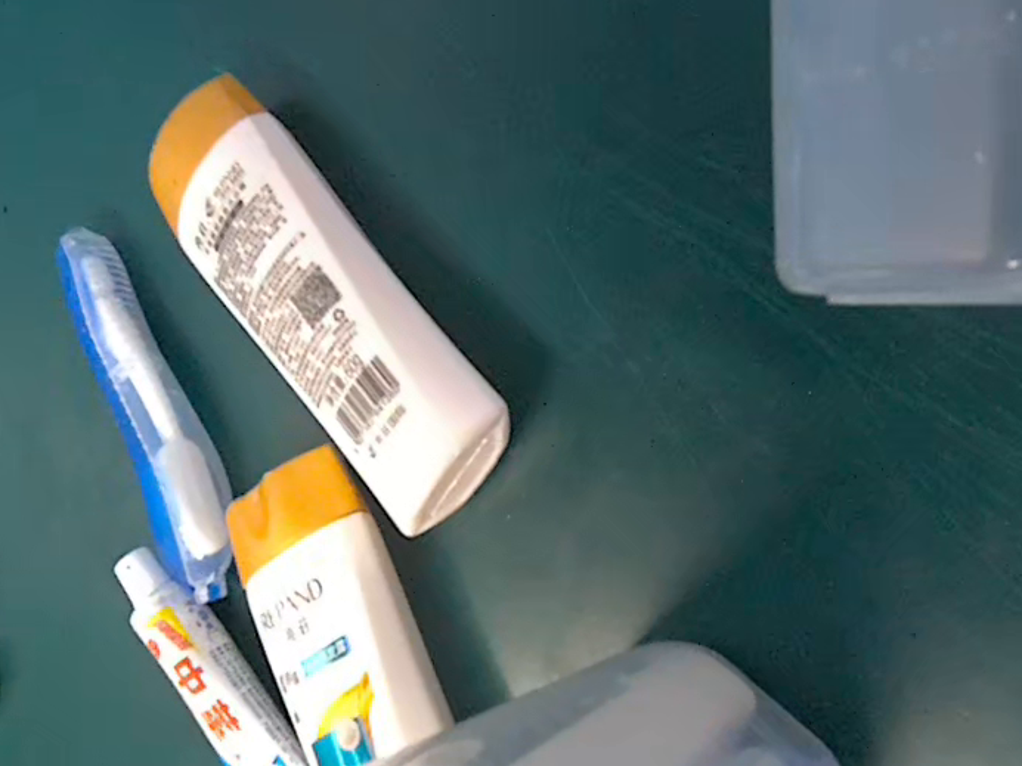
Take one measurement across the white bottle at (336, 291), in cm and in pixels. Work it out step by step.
True span ≈ 3.7 cm
Edges: (262, 349), (380, 258)
Apparent span = √((380 - 262)² + (349 - 258)²) = 149 px
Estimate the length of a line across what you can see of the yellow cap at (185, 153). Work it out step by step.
True span ≈ 3.5 cm
Edges: (156, 195), (237, 82)
Apparent span = √((237 - 156)² + (195 - 82)²) = 139 px
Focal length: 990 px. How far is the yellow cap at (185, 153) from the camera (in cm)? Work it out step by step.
Distance = focal length × true span / apparent span = 990 × 3.5 / 139 = 24.9 cm
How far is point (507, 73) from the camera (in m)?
0.236
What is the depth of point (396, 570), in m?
0.244
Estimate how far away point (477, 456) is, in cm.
23.0
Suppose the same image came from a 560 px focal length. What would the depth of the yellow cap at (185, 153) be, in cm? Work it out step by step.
Distance = focal length × true span / apparent span = 560 × 3.5 / 139 = 14.1 cm
